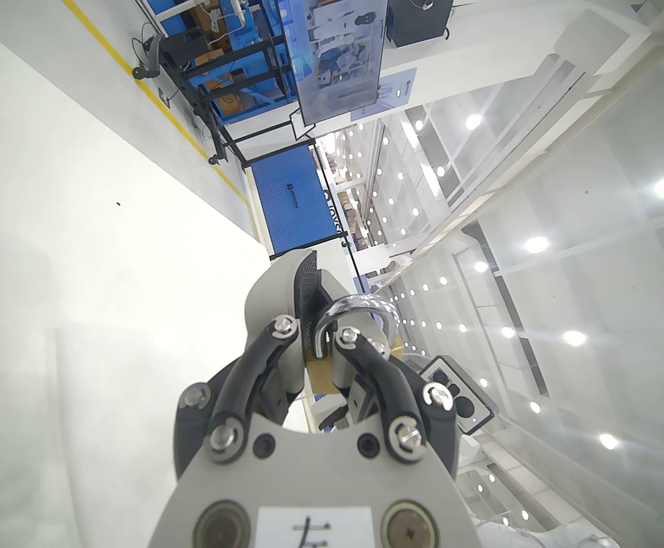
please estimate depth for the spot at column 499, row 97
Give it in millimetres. approximately 4237 mm
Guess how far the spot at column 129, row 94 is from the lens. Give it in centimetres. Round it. approximately 139 cm
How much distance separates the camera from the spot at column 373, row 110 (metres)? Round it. approximately 3.22 m
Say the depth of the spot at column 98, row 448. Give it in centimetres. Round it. approximately 16 cm
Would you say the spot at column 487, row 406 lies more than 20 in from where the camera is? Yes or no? no
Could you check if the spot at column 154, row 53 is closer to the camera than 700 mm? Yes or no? no
